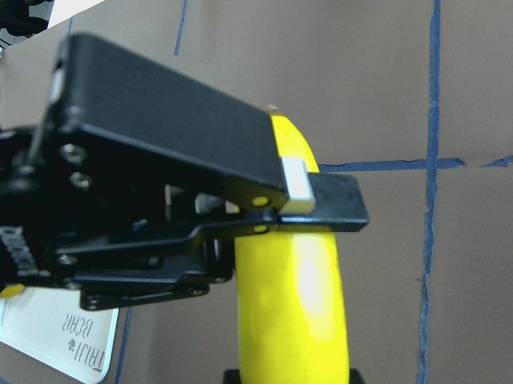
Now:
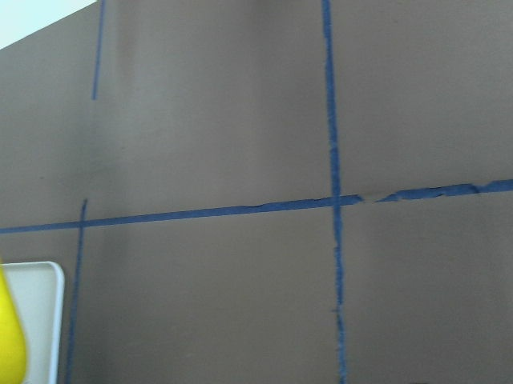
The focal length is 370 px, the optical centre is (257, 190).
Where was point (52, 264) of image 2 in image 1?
hidden
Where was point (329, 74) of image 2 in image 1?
[435, 29]
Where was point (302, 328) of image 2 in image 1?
[380, 294]
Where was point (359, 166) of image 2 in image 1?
[463, 127]
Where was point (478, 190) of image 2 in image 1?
out of view
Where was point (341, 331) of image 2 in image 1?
[425, 302]
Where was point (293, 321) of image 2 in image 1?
[370, 286]
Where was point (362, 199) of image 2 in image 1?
[464, 163]
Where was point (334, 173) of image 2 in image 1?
[433, 133]
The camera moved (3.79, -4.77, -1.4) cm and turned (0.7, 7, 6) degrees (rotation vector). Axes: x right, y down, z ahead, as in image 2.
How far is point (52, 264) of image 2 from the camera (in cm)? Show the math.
Match in image 1: hidden, so can't triangulate
Estimated depth ≈ 57.4 cm
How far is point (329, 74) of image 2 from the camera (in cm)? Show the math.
Match in image 1: (435, 29)
Lens distortion: small
Corrected for the turn = (435, 29) rotated by (-0.7, -7, -6) degrees = (365, 27)
Shift in y = 27 - 74 = -47 px
Pixels from centre = 27 - 190 = -163 px
Depth = (focal length * move down - pixels from centre * move ahead) / shift = (370 * (-4.77) - (-163) * (-1.4)) / (-47) = (-1764.9 - 228.2) / (-47) = -1993.1 / (-47) = 42.4 cm
